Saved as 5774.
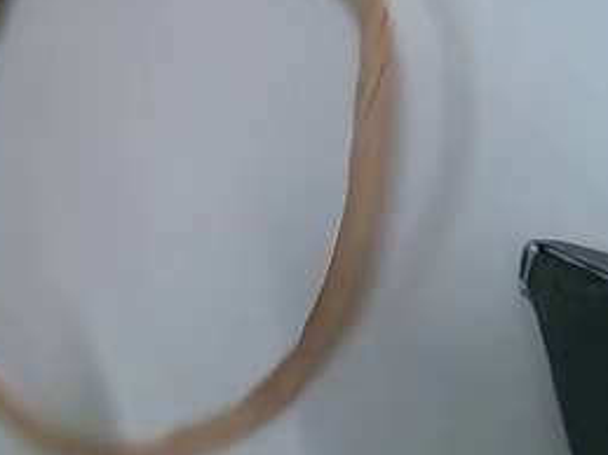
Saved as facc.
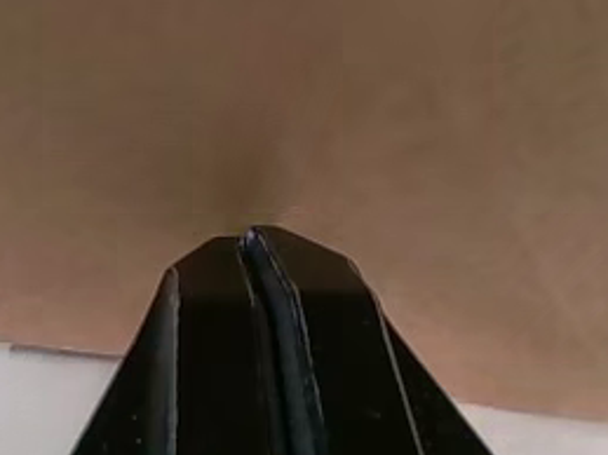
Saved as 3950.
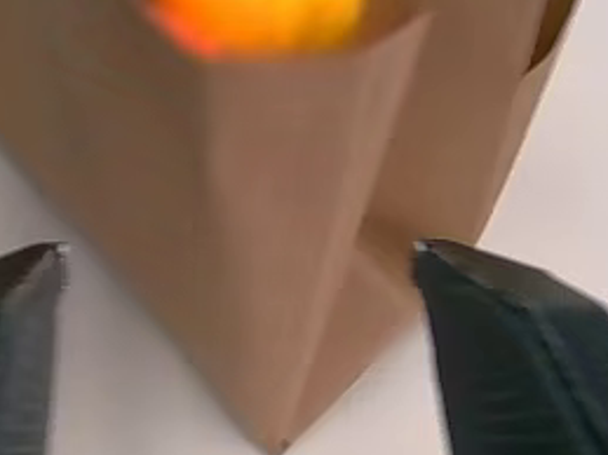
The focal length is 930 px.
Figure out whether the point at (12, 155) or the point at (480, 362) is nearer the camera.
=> The point at (480, 362).
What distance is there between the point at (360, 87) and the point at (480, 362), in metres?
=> Looks like 0.10 metres.
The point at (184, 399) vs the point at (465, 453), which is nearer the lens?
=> The point at (465, 453) is nearer the lens.
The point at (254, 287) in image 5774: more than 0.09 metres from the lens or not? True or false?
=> True.
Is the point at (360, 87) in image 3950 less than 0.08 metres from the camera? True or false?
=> False.
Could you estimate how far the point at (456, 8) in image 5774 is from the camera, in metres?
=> Its depth is about 0.13 metres.
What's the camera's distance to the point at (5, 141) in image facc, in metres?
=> Roughly 0.09 metres from the viewpoint.
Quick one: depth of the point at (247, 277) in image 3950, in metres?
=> Around 0.21 metres.
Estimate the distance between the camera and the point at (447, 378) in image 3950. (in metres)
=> It's 0.09 metres away.
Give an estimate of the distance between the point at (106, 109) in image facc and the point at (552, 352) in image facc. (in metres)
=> About 0.06 metres apart.
